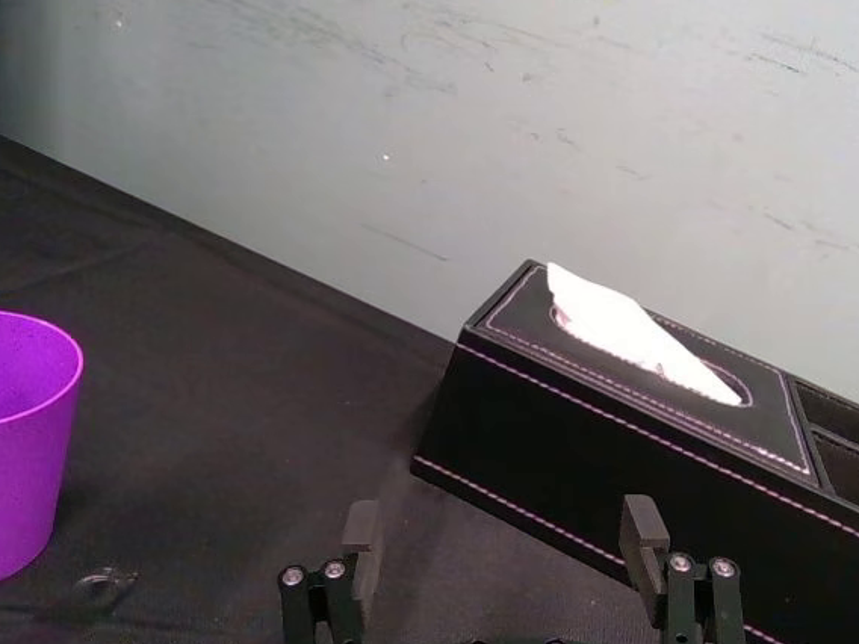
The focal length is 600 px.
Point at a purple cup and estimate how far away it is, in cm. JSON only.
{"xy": [12, 436], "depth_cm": 17.5}
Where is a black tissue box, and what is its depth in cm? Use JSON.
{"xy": [655, 436], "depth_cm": 26.4}
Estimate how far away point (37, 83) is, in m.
0.837
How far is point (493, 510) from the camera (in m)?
0.312
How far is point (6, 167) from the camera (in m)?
0.477
